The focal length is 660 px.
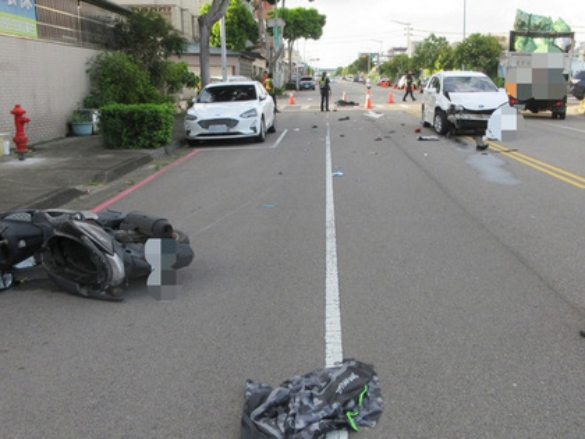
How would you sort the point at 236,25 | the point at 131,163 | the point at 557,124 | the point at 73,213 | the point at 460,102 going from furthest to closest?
the point at 236,25
the point at 557,124
the point at 460,102
the point at 131,163
the point at 73,213

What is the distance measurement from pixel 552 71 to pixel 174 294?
71.3 feet

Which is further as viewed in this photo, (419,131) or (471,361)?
(419,131)

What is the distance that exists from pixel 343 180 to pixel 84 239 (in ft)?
21.9

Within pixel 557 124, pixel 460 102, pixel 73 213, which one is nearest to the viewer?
pixel 73 213

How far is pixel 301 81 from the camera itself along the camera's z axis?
74191 mm

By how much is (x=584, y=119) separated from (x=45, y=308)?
25.3 meters

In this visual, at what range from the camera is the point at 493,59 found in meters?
58.1

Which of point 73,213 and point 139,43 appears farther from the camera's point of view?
point 139,43

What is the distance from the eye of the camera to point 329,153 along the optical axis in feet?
50.7

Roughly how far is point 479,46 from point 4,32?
50204mm

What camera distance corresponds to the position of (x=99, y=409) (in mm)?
3704

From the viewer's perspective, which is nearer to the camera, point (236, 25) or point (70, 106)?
point (70, 106)

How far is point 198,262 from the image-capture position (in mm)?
6577

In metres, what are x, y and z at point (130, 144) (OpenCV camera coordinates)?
(-3.78, -1.76, 15.62)

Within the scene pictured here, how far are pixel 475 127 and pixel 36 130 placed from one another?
11.3 meters

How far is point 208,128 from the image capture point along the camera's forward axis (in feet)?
56.7

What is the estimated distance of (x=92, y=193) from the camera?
10.7 m

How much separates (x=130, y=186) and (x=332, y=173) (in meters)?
3.64

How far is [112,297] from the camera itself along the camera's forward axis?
5.47 meters

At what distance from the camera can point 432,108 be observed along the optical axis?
19796 mm

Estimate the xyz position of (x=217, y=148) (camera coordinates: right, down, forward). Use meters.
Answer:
(-1.92, -1.85, 17.24)

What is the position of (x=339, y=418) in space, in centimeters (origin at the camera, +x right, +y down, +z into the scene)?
(24, 103, 343)
